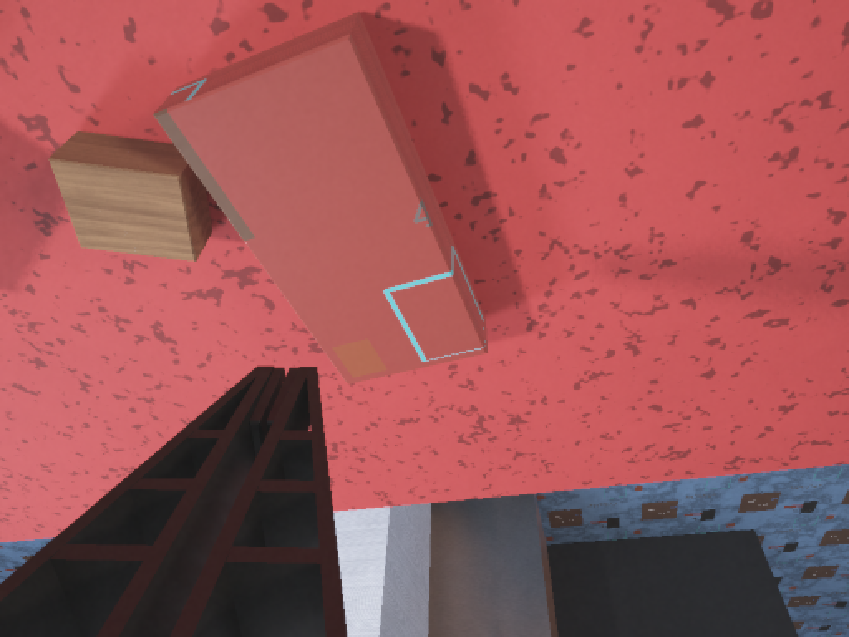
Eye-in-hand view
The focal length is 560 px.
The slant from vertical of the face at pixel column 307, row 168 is 90°.
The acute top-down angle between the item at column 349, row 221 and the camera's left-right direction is 69°.
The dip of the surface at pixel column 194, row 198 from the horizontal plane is 90°.
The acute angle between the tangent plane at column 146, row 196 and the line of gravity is 90°.
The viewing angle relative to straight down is 44°.
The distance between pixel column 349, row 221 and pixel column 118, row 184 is 70 mm.
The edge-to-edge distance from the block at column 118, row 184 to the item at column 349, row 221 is 6 mm.
